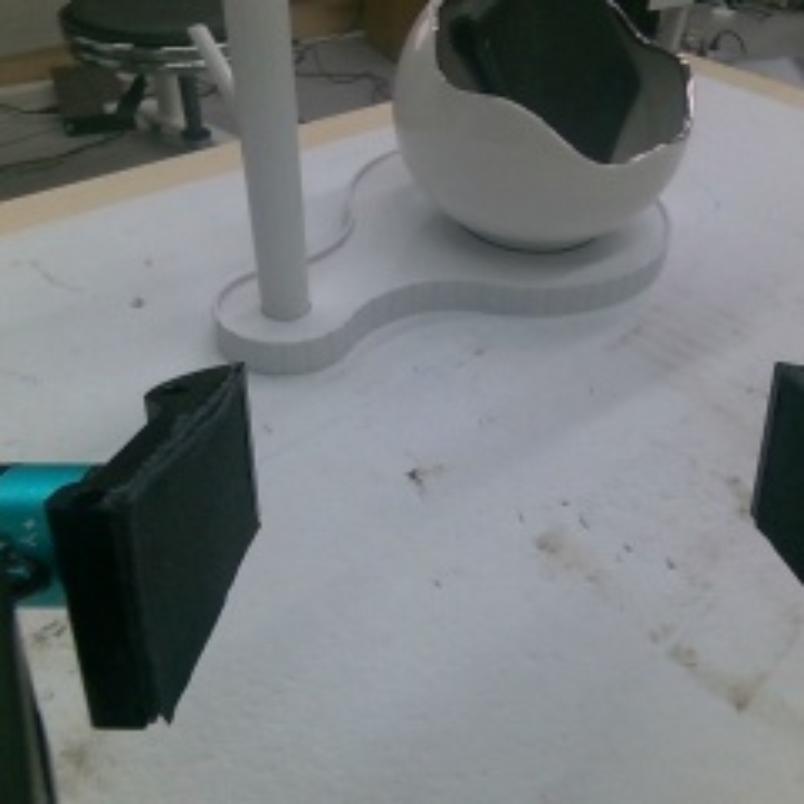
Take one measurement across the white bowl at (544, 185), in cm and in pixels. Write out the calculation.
Actual size ~ 13.0 cm
Opposite edges: (396, 125), (688, 125)
Size in the image = 688 - 396 = 292 px
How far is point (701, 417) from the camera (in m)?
0.28
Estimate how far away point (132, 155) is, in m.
1.81
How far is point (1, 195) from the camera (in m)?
1.62
